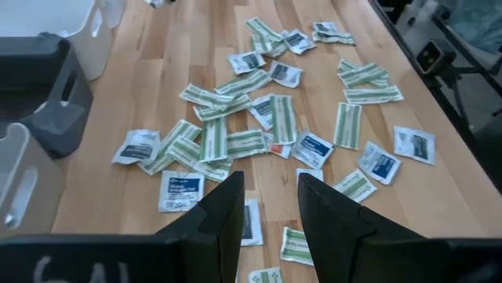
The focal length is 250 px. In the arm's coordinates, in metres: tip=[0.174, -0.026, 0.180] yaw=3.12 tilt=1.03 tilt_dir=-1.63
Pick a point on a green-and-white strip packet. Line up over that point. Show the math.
Green-and-white strip packet: pixel (295, 251)
Spot straight below the gripper: (253, 277)
Offset right in the picture ~ 0.043 m
Offset up in the picture ~ 0.025 m
Picture right, in the arm's axes = (cos(yaw), sin(yaw)) = (cos(3.12), sin(3.12)) = (-1.000, 0.022)
Picture up, in the arm's axes = (-sin(yaw), cos(yaw)) = (-0.022, -1.000)
Move = offset right * picture right + offset up * picture up = 0.043 * (-1.000, 0.022) + 0.025 * (-0.022, -1.000) = (-0.044, -0.024) m
Target = tip + move = (0.174, -0.026) + (-0.044, -0.024) = (0.130, -0.050) m
Distance to move = sqrt((-0.044)**2 + (-0.024)**2) = 0.050 m
Lined up before the move (within 0.02 m)? 0.050 >= 0.02, so no
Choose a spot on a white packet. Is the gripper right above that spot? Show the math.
White packet: pixel (379, 164)
Spot straight below the gripper: (253, 277)
Offset right in the picture ~ 0.167 m
Offset up in the picture ~ 0.135 m
Picture right, in the arm's axes = (cos(yaw), sin(yaw)) = (cos(3.12), sin(3.12)) = (-1.000, 0.022)
Picture up, in the arm's axes = (-sin(yaw), cos(yaw)) = (-0.022, -1.000)
Move = offset right * picture right + offset up * picture up = 0.167 * (-1.000, 0.022) + 0.135 * (-0.022, -1.000) = (-0.170, -0.131) m
Target = tip + move = (0.174, -0.026) + (-0.170, -0.131) = (0.004, -0.157) m
Distance to move = sqrt((-0.170)**2 + (-0.131)**2) = 0.215 m
Lined up (within 0.02 m)? 0.215 >= 0.02, so no
